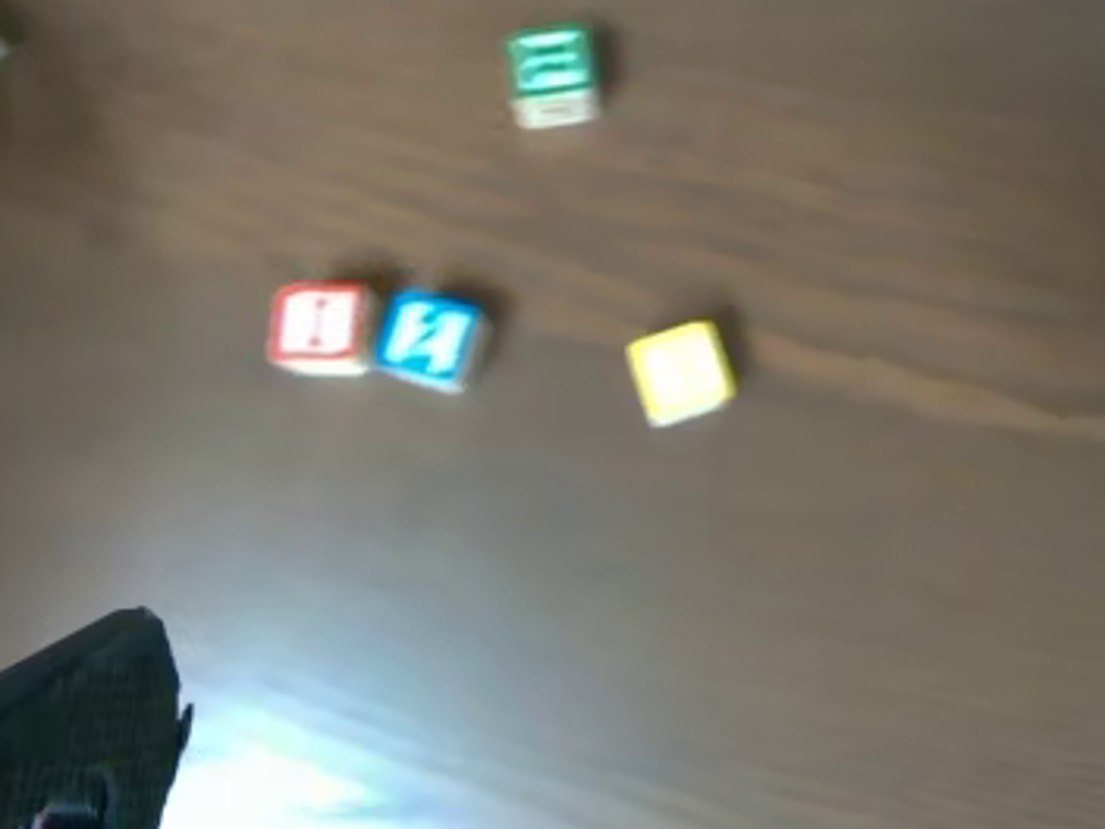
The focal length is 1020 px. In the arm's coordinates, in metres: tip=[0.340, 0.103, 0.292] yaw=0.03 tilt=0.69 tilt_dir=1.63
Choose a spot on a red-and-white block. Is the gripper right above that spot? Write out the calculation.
Red-and-white block: pixel (321, 318)
Spot straight below the gripper: (681, 612)
Gap right in the picture ≈ -0.135 m
Gap up in the picture ≈ 0.106 m
Picture right, in the arm's axes = (cos(yaw), sin(yaw)) = (cos(0.03), sin(0.03)) = (1.000, 0.030)
Picture up, in the arm's axes = (-sin(yaw), cos(yaw)) = (-0.030, 1.000)
Move = gap right * picture right + gap up * picture up = -0.135 * (1.000, 0.030) + 0.106 * (-0.030, 1.000) = (-0.138, 0.102) m
Goal = tip + move = (0.340, 0.103) + (-0.138, 0.102) = (0.202, 0.205) m
Length of the move = sqrt((-0.138)^2 + 0.102^2) = 0.172 m
Lined up (within 0.02 m)? 0.172 >= 0.02, so no
